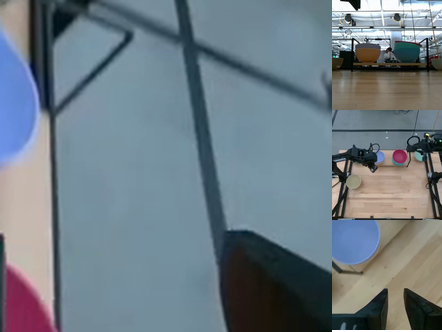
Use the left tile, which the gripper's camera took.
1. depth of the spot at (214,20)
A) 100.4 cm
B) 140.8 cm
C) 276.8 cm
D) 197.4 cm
C
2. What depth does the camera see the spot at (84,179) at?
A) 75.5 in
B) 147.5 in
A
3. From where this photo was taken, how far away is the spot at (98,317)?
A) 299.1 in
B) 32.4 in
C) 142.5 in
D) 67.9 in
D
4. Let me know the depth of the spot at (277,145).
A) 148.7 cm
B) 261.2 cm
B
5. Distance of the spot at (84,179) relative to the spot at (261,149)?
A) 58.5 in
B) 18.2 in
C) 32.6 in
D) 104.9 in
C
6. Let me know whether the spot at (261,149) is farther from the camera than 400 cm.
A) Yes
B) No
B
